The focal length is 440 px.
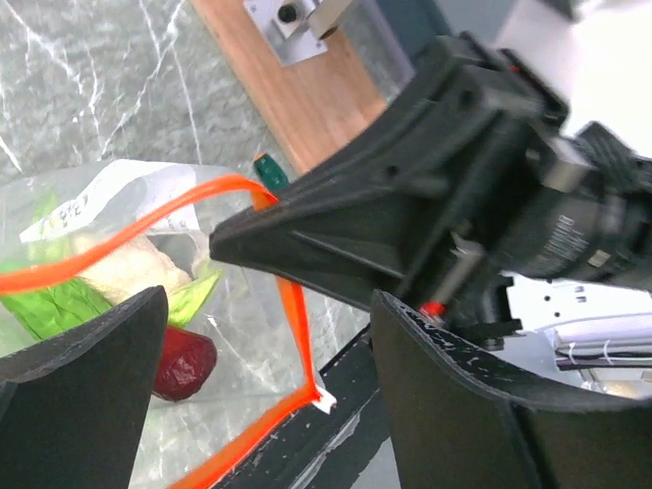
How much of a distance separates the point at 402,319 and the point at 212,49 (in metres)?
0.52

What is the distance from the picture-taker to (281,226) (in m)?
0.17

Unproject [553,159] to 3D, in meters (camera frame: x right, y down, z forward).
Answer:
(0.063, -0.024, 0.128)

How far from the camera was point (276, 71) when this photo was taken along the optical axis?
1.883 feet

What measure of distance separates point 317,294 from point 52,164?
0.31 meters

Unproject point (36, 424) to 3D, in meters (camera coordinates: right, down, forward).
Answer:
(-0.048, 0.030, 0.068)

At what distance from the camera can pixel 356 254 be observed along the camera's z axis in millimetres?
176

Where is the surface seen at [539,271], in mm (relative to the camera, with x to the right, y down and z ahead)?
(82, 10, 176)

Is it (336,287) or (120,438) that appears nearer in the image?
(120,438)

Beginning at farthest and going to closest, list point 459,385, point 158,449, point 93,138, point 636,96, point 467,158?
1. point 636,96
2. point 93,138
3. point 158,449
4. point 467,158
5. point 459,385

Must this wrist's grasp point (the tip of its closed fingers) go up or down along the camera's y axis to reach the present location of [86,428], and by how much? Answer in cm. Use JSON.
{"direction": "down", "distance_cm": 1.9}

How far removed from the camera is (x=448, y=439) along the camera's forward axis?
0.08 metres

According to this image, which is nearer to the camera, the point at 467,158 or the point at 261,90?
the point at 467,158

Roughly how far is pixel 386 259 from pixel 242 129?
40.3 centimetres

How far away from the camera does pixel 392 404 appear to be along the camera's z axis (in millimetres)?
120

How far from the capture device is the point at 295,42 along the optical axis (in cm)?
60.4

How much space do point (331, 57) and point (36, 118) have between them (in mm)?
411

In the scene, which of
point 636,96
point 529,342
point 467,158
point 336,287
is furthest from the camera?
point 529,342

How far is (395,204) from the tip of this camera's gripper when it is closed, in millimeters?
59

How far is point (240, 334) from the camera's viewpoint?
1.512ft

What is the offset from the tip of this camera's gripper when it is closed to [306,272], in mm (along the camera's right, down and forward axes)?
(11, -6, 40)

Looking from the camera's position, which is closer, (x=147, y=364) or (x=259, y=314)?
(x=147, y=364)

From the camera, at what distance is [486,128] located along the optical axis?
13.5 cm

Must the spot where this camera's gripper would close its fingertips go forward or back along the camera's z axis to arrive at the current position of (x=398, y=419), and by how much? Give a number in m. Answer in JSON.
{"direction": "back", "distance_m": 0.034}

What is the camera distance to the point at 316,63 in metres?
0.62

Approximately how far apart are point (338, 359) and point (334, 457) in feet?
0.35

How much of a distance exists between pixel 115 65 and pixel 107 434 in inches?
18.17
